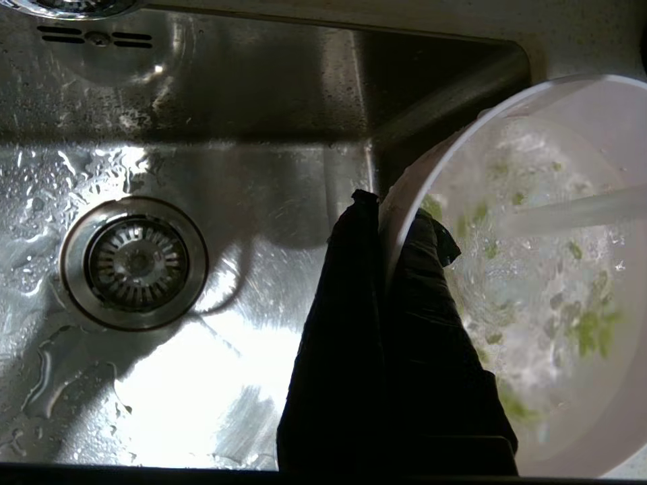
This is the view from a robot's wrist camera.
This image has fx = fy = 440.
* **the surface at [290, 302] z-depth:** 42.6cm
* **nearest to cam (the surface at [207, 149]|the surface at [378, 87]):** the surface at [378, 87]
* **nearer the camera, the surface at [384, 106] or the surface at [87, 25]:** the surface at [87, 25]
